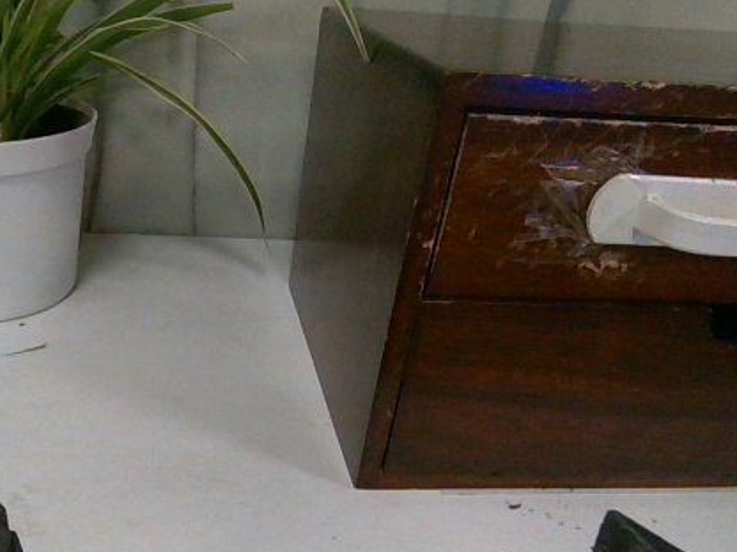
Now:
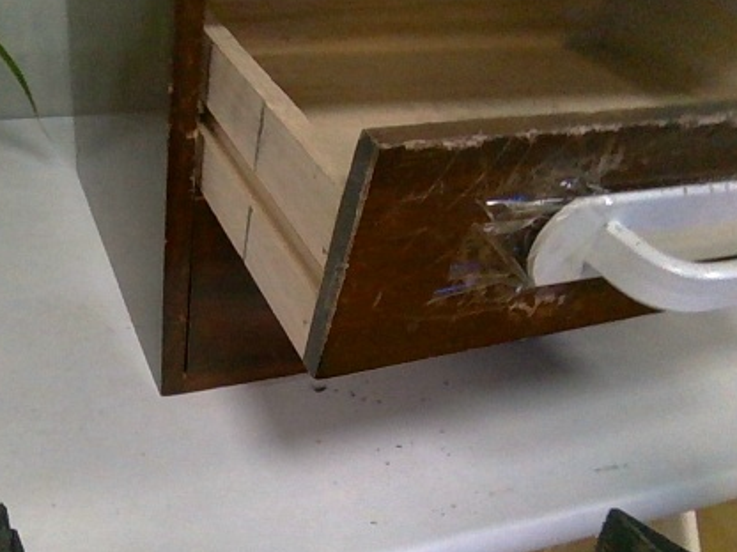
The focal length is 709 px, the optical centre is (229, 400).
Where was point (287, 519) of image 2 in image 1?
out of view
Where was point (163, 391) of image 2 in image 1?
[358, 484]
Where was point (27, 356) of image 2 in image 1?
[233, 435]
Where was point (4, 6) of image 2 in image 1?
[248, 144]
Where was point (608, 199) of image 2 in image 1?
moved
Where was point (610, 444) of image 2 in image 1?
out of view
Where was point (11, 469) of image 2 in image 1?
[210, 531]
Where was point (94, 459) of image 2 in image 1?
[288, 534]
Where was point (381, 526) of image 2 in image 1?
out of view
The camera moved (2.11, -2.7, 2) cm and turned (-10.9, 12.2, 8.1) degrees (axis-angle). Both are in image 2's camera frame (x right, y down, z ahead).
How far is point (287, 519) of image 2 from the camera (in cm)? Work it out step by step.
Match in image 1: out of view, so can't triangulate
Depth by eye ≈ 31.1 cm
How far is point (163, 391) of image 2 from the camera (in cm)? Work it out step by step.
Match in image 1: (358, 484)
Lens distortion: small
Without the rotation = (358, 484) rotated by (10.9, -12.2, -8.1) degrees = (206, 340)
Shift in y = 340 - 391 = -51 px
Pixels from centre = 340 - 400 = -60 px
Depth = (focal length * move down - pixels from centre * move ahead) / shift = (709 * (-2.7) - (-60) * 2) / (-51) = (-1914.3 - (-120)) / (-51) = -1794.3 / (-51) = 35.2 cm
